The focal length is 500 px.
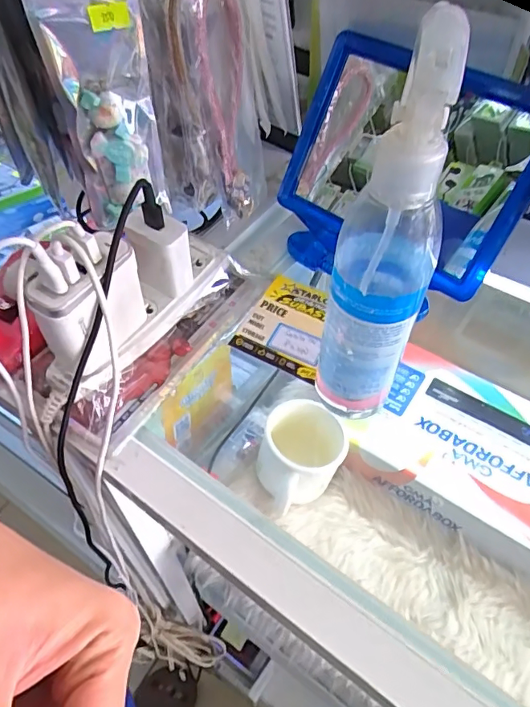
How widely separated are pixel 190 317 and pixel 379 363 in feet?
0.492

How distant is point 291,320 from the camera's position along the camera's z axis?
37.2 cm

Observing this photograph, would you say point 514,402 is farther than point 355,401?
Yes

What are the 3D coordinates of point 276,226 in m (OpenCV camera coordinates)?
(0.010, -0.116, 0.449)

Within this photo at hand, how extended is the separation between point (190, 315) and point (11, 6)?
233 mm

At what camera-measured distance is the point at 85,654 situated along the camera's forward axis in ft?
0.609

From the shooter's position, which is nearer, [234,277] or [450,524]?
[234,277]

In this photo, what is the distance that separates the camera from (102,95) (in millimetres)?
292

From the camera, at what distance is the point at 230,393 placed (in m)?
0.578

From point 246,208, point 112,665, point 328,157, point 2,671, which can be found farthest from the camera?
point 328,157

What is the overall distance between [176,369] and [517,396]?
45.6cm

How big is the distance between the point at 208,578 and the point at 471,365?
40.3 cm

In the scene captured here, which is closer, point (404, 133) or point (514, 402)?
point (404, 133)

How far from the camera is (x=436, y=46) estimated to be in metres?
0.154

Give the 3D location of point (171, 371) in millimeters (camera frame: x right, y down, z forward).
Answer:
(-63, 12, 333)

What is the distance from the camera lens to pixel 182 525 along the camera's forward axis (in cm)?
27.8

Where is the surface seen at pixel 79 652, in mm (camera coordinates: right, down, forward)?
(-69, 110, 185)

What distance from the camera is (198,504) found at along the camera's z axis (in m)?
0.286

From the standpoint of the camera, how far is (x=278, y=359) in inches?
13.79

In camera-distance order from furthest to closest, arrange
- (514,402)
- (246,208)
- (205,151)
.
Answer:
(514,402) → (246,208) → (205,151)

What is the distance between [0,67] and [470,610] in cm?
57.5

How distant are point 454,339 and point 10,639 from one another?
1.913 feet

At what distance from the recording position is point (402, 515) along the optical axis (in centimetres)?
53.0
